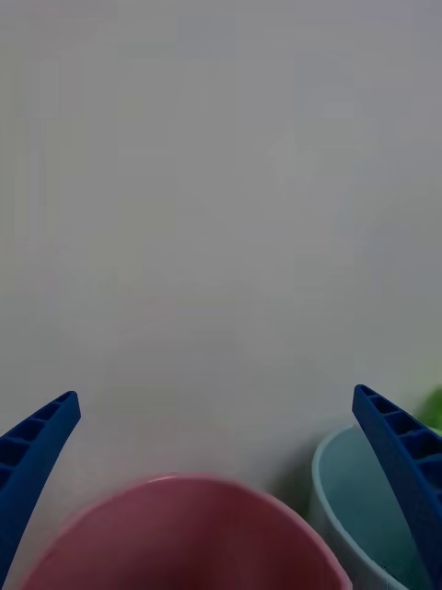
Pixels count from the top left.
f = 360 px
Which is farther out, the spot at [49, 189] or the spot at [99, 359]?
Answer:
The spot at [99, 359].
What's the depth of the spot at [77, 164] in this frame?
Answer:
~0.180 meters.
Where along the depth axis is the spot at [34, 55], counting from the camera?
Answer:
~0.163 meters.
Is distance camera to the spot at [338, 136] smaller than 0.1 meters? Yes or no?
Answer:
No.
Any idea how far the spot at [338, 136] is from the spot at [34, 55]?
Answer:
~0.178 meters.
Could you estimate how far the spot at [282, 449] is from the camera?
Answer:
~0.298 meters.
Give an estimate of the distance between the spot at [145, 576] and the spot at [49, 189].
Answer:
~0.244 meters.
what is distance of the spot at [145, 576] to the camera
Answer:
~0.233 meters.
